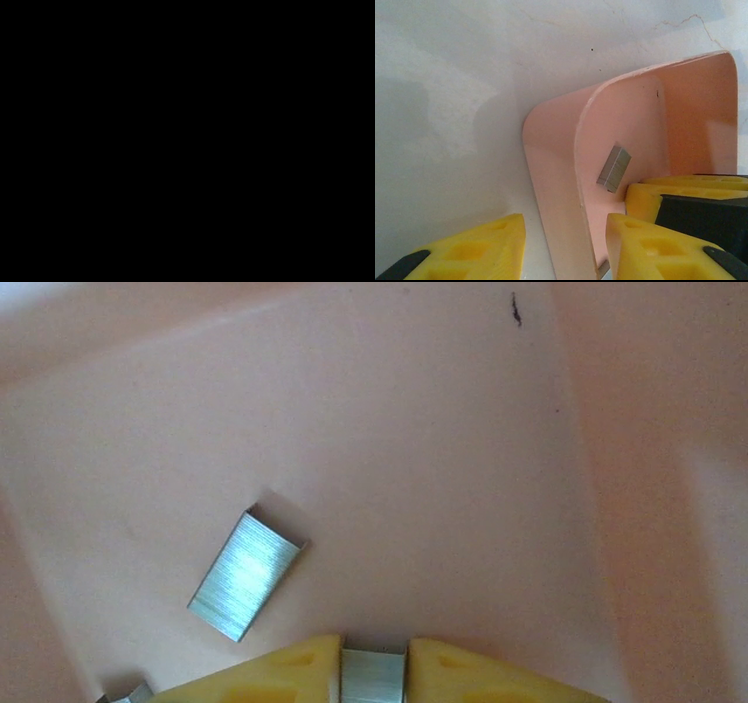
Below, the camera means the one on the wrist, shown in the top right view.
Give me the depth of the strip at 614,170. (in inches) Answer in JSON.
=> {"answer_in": 5}
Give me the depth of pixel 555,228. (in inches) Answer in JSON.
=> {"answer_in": 4}
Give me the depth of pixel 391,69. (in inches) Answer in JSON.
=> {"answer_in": 3}
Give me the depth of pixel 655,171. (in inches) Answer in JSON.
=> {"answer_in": 6}
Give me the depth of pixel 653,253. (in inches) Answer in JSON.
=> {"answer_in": 3}
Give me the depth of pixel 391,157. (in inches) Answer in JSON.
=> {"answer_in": 3}
